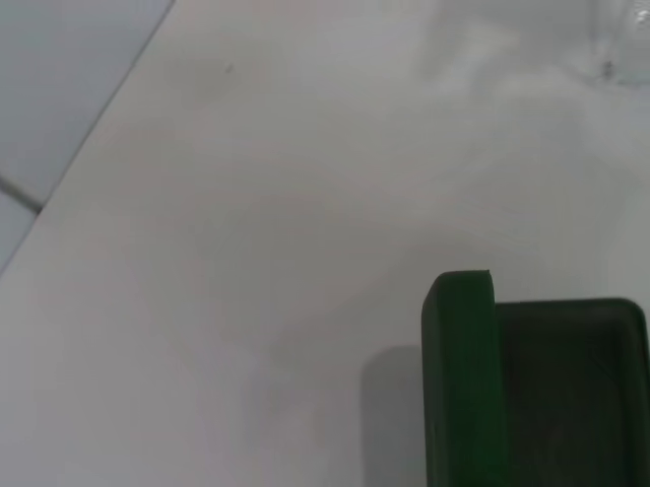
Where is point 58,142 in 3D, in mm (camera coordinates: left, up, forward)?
(162, 65, 389)

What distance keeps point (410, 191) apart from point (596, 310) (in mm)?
112

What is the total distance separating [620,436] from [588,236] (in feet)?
0.30

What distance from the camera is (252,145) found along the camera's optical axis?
373 millimetres

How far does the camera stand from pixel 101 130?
1.336ft

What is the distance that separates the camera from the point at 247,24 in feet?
1.34

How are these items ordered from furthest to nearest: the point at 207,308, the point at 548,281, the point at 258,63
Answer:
the point at 258,63 > the point at 207,308 > the point at 548,281

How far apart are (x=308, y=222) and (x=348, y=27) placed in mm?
133

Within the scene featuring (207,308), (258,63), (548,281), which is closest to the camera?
(548,281)

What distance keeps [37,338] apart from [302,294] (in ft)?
0.53

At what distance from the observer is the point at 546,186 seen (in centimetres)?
31.5

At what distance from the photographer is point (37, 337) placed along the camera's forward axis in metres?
0.36

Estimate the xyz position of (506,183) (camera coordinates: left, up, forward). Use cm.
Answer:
(-9.7, 3.3, 32.1)

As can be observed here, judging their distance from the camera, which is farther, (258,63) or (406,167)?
(258,63)

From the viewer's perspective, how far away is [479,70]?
1.149 feet

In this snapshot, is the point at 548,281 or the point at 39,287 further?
the point at 39,287

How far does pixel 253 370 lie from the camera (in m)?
0.32

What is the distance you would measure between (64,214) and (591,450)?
32.0cm

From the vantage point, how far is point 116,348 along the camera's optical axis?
1.135 ft

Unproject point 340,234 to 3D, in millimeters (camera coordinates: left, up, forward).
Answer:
(-12, 6, 335)

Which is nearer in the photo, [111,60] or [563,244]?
[563,244]

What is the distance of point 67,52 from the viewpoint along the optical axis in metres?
0.37

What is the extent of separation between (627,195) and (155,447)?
26.5 cm
